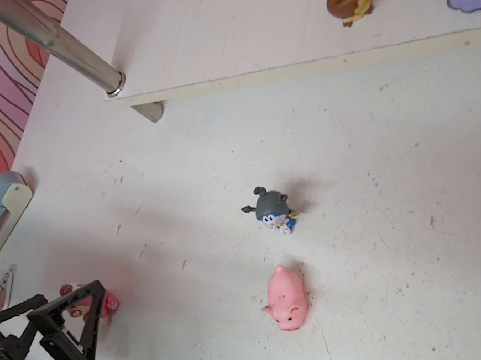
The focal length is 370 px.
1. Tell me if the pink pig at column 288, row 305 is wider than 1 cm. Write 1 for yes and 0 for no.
1
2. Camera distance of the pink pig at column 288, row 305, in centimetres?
Around 30.8 cm.
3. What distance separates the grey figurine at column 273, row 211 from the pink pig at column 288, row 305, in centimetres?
Around 7.6 cm.
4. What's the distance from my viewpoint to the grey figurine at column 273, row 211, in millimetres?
Around 322 mm.
